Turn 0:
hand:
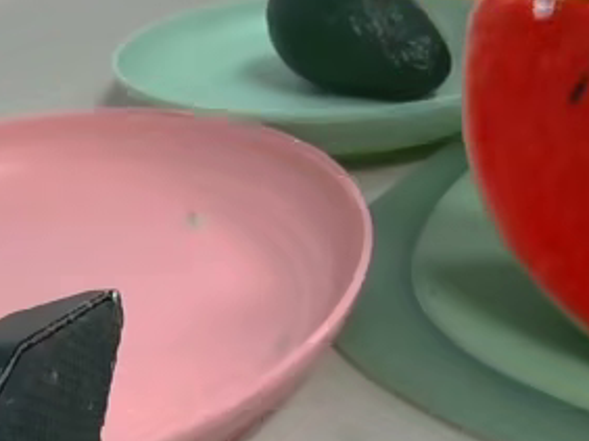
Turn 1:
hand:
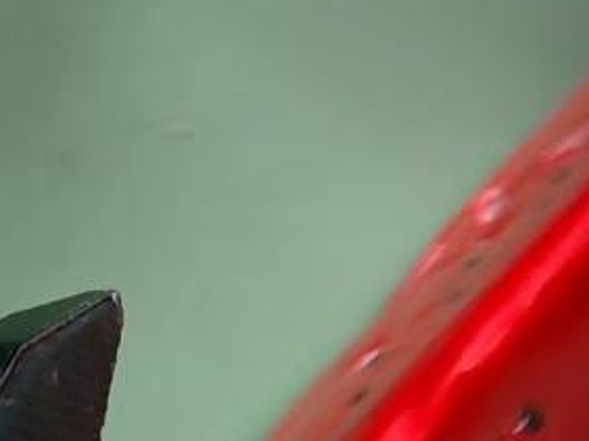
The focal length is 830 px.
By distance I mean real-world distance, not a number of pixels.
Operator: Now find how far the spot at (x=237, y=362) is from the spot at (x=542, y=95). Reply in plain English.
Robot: The estimated distance from the spot at (x=237, y=362) to the spot at (x=542, y=95) is 8.5 cm.
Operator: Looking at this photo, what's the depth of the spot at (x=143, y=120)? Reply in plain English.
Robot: In camera coordinates, the spot at (x=143, y=120) has a depth of 18.9 cm.
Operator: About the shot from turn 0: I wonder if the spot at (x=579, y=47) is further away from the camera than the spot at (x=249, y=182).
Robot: No.
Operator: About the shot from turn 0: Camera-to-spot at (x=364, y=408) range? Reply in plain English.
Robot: The spot at (x=364, y=408) lies at roughly 19.1 cm from the camera.
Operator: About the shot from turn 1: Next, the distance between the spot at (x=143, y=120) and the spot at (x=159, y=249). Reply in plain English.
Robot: The straight-line distance between the spot at (x=143, y=120) and the spot at (x=159, y=249) is 3.2 cm.
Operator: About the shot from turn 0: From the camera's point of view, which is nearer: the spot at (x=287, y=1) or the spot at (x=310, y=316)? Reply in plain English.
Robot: Looking at the spot at (x=287, y=1) and the spot at (x=310, y=316), the camera sits closer to the spot at (x=310, y=316).
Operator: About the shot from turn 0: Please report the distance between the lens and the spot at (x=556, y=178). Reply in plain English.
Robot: The spot at (x=556, y=178) has a depth from the camera of 19.5 cm.
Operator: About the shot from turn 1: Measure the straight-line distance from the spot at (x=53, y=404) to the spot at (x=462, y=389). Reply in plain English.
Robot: The actual distance between the spot at (x=53, y=404) and the spot at (x=462, y=389) is close to 4.1 cm.
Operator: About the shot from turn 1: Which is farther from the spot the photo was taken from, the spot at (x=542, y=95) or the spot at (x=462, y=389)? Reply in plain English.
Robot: Between the spot at (x=542, y=95) and the spot at (x=462, y=389), the greater distance from the camera belongs to the spot at (x=542, y=95).
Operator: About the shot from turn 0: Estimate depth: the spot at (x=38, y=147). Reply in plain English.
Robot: The z-distance from the camera to the spot at (x=38, y=147) is 31.0 cm.
